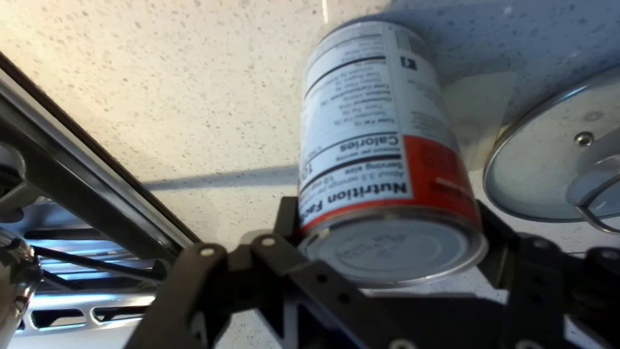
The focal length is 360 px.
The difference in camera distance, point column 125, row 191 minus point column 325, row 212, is 16.6 centimeters.
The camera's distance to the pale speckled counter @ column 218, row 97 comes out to 22.6 centimeters.
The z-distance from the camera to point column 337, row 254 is 14.0 centimeters.
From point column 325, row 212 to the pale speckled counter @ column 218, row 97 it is 13.4 centimeters.
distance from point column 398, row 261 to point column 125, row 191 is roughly 24.1 centimeters
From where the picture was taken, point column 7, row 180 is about 24.2 centimeters away.
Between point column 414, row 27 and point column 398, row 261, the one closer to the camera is point column 398, row 261.
